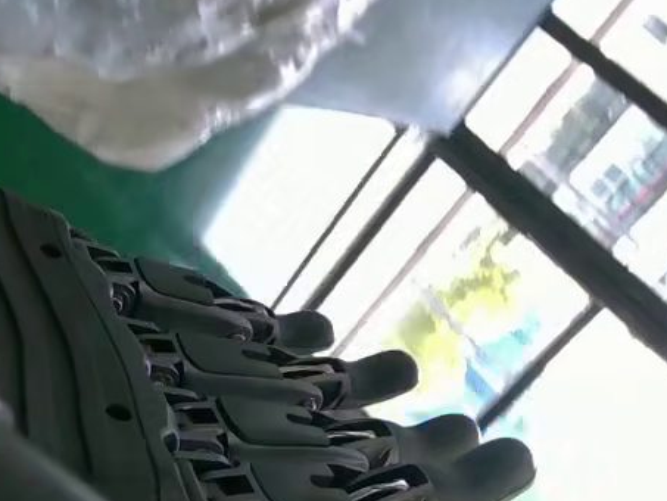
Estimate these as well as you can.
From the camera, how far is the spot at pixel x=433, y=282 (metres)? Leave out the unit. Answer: 2.87
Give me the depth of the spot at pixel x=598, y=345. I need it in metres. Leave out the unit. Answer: 2.56
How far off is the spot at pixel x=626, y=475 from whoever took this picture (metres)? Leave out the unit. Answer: 2.52
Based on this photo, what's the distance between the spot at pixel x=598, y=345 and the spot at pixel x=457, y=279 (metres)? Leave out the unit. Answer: 0.66
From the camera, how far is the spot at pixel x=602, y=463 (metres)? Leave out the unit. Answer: 2.55
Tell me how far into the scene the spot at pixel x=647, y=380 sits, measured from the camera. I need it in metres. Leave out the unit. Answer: 2.49
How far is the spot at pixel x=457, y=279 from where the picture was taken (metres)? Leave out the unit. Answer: 2.82
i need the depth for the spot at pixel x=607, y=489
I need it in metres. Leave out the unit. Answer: 2.55
